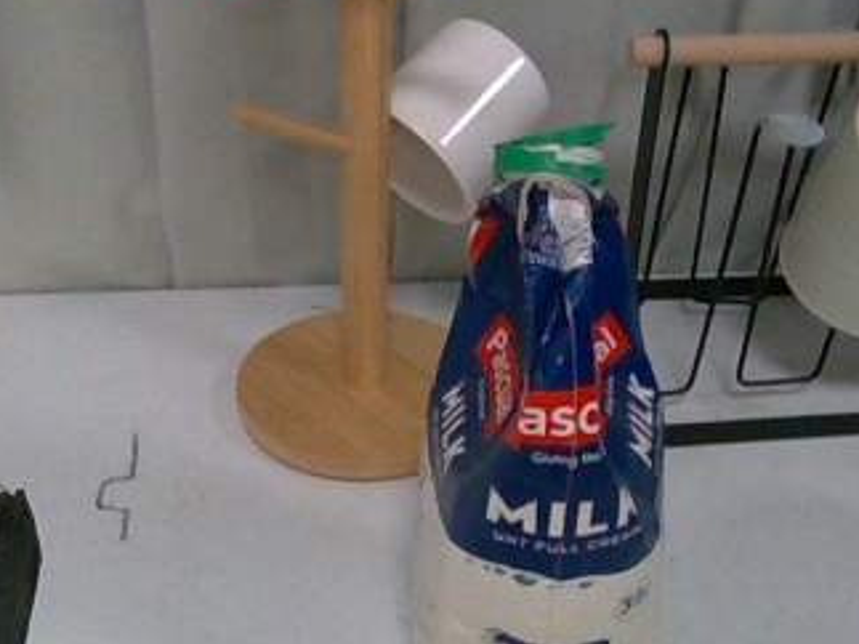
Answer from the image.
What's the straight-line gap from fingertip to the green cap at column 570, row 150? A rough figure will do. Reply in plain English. Straight-line range from the fingertips to the green cap at column 570, row 150: 20 cm.
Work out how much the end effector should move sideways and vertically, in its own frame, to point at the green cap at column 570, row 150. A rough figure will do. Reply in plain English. The alignment correction needed for the green cap at column 570, row 150 in the gripper frame is 5 cm to the right and 4 cm down.
